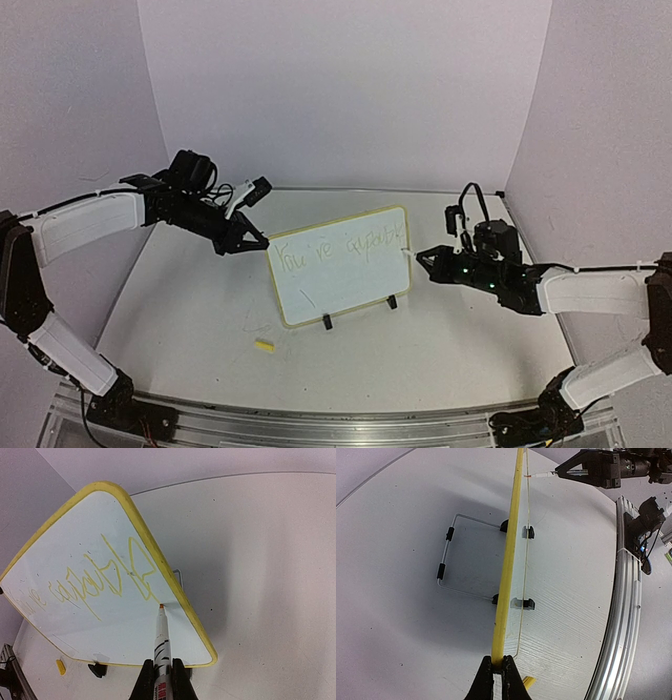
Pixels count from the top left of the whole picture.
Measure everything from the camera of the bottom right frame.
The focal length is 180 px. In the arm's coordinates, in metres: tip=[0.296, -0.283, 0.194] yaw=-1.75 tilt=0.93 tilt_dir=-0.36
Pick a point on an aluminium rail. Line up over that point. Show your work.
Aluminium rail: at (622, 605)
Where the gripper would land: (473, 656)
Gap right in the image ≈ 0.350 m
Gap up in the image ≈ 0.090 m
Image right, in the arm's axes = (cos(yaw), sin(yaw)) = (cos(-1.75), sin(-1.75)) = (-0.178, -0.984)
Image up, in the arm's axes = (-sin(yaw), cos(yaw)) = (0.984, -0.178)
Move = gap right · image right + gap up · image up = 0.350 · (-0.178, -0.984) + 0.090 · (0.984, -0.178) = (0.026, -0.360) m
Goal = tip + move = (0.296, -0.283) + (0.026, -0.360) = (0.322, -0.643) m
Distance to move = √(0.026² + (-0.360)²) = 0.361 m
Already lined up (within 0.02 m)? 0.361 ≥ 0.02, so no
